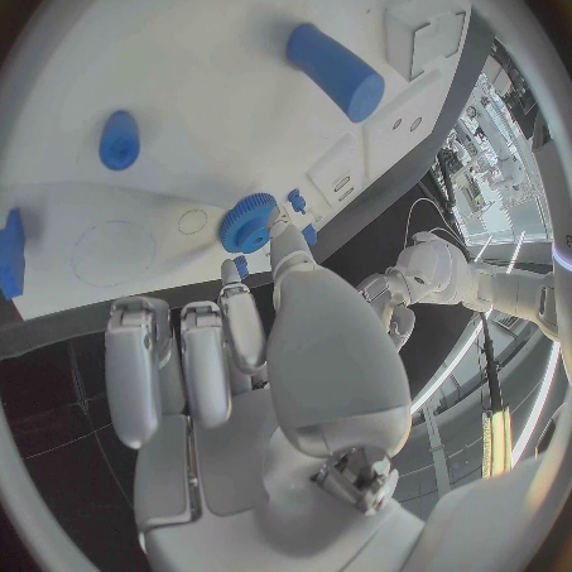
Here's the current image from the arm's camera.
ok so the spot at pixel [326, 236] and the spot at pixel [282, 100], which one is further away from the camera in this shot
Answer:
The farther one is the spot at pixel [326, 236].
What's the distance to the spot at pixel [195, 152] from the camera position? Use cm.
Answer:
I'd say 6.2 cm.
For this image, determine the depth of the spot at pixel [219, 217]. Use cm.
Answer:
The camera is 13.0 cm from the spot at pixel [219, 217].
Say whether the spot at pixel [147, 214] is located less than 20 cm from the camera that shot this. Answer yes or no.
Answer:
Yes
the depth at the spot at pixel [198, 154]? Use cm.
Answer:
It's about 6.5 cm away.
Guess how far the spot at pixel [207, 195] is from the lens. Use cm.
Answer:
Close to 9.0 cm.
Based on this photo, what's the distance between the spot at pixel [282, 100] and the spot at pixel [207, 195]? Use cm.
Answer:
Roughly 5.9 cm.
